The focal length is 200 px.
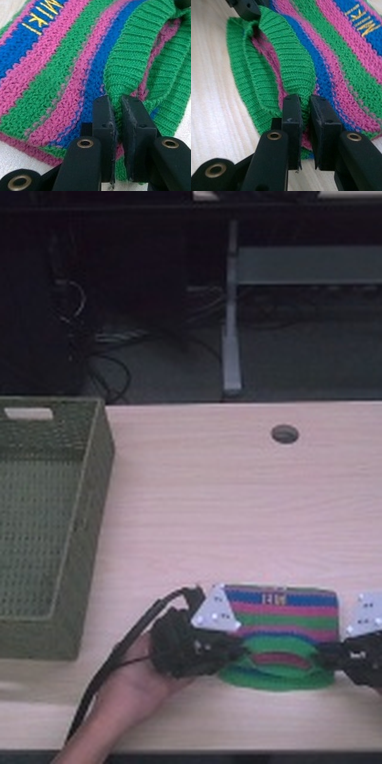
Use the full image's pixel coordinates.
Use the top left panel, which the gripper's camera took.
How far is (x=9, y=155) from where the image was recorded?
12.2 cm

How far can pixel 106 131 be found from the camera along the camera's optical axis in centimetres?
7.5

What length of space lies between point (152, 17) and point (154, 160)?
0.307 ft

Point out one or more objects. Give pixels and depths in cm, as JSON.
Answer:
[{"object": "green ribbed hem", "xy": [132, 59], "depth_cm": 11.2}]

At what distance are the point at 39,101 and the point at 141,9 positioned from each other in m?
0.088

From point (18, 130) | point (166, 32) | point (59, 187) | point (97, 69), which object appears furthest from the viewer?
point (166, 32)

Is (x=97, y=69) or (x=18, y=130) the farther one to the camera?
(x=97, y=69)

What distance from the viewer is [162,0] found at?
0.128 m

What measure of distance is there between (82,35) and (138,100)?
0.062 m

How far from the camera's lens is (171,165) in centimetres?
5.8

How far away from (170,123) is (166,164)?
5.4 centimetres

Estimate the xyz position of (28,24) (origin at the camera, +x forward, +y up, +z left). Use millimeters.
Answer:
(127, 45, 42)

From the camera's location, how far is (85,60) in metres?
0.120

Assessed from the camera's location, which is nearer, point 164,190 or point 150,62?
point 164,190

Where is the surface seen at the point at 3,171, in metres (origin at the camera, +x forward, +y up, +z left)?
(0.118, -0.045, 0.055)

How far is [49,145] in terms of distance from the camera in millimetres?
94

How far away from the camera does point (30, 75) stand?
4.30 inches

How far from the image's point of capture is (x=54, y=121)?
0.323ft
